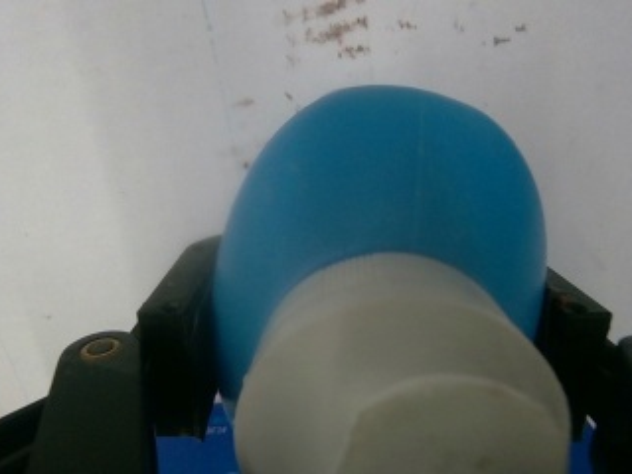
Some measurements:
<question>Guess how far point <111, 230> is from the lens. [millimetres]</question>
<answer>245 mm</answer>
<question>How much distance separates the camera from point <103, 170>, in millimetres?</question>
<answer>236 mm</answer>
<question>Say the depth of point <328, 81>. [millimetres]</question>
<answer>215 mm</answer>
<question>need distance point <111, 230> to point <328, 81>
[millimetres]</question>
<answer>148 mm</answer>
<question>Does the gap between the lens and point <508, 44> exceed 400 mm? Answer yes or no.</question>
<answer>no</answer>
